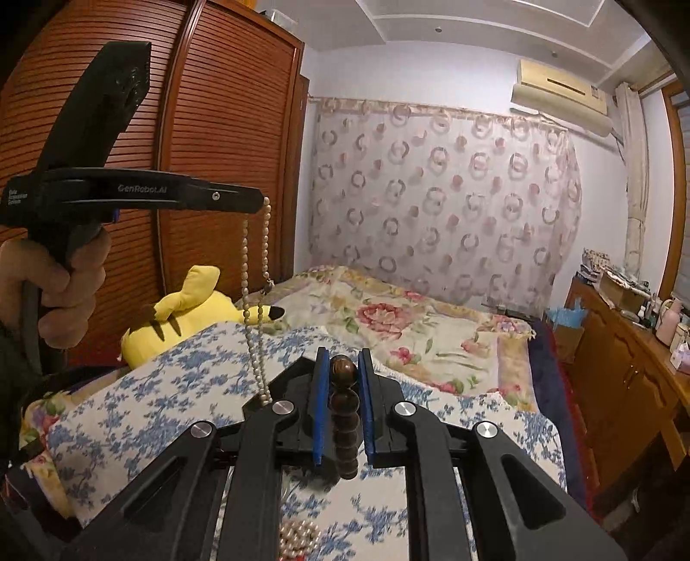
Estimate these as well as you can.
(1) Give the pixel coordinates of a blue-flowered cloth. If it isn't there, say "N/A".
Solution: x=151, y=389
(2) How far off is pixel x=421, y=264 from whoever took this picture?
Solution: 208.5 cm
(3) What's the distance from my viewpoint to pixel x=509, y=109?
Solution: 138.2 cm
